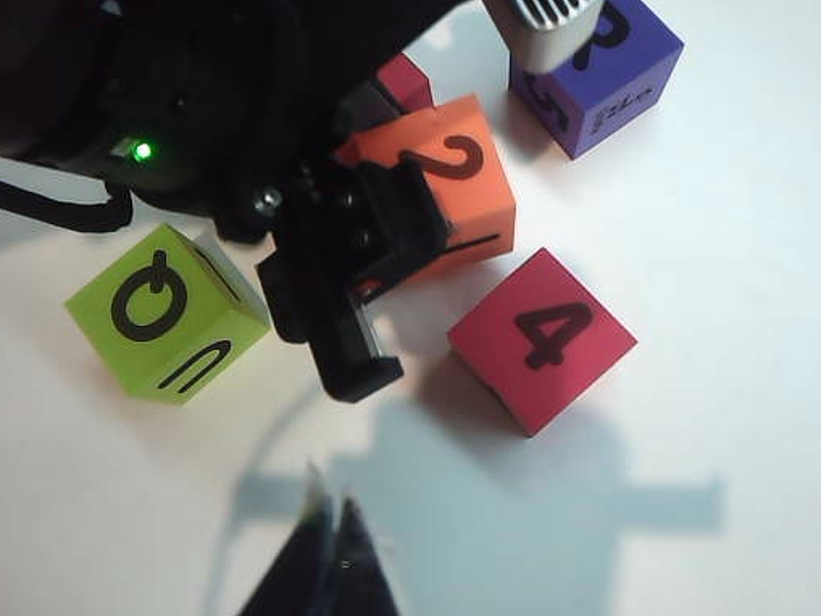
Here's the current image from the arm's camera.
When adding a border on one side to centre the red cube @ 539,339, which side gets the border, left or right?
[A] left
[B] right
[B]
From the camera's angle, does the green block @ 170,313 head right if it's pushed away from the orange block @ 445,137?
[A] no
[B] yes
[A]
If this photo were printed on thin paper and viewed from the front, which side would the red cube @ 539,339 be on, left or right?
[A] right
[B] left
[A]
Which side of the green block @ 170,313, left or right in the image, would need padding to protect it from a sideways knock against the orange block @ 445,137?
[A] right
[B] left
[A]
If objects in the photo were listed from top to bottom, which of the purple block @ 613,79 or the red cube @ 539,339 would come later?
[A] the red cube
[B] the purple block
[A]
